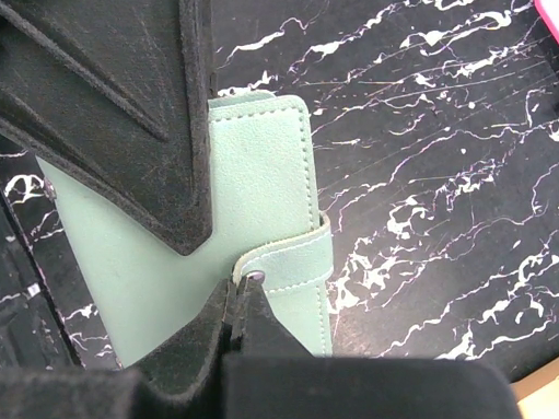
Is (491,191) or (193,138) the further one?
(491,191)

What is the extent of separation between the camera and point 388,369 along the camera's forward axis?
0.109ft

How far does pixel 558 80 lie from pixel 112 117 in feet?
1.664

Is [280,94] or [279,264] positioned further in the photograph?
[280,94]

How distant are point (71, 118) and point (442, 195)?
0.405 metres

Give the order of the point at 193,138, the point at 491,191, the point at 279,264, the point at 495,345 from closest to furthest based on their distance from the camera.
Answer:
the point at 193,138, the point at 279,264, the point at 495,345, the point at 491,191

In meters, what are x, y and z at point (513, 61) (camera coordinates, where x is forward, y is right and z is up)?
(0.496, 0.238, 0.150)

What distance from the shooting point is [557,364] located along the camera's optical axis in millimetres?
420

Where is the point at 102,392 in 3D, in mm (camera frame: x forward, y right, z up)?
(31, -12, -12)

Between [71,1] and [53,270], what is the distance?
1.237 ft

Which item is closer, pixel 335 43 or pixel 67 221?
pixel 67 221

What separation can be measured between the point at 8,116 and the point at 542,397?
1.560ft

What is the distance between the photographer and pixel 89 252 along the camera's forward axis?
14.5 cm

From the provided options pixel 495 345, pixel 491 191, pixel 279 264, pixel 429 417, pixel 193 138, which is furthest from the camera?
pixel 491 191

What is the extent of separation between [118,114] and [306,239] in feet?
0.213

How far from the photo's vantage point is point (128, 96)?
0.117m

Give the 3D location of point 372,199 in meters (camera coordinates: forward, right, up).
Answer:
(0.460, 0.089, 0.009)

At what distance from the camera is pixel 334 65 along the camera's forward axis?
484mm

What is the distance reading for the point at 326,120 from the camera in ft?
1.550

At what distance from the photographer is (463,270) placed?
45.2 centimetres

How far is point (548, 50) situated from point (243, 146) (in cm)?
48.6

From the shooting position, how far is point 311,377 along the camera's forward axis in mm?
33

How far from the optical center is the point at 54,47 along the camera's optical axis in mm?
104
